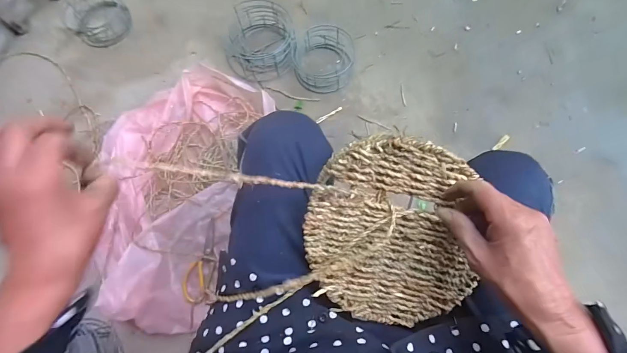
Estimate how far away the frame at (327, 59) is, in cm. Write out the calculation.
Edge pixels: (324, 24), (324, 93)
Physical size ≈ 20.9 cm
Apparent size = 93 − 24 = 69 px
Focal length ≈ 320 px
Depth = focal length × physical size / apparent size = 320 × 20.9 / 69 = 96.9 cm
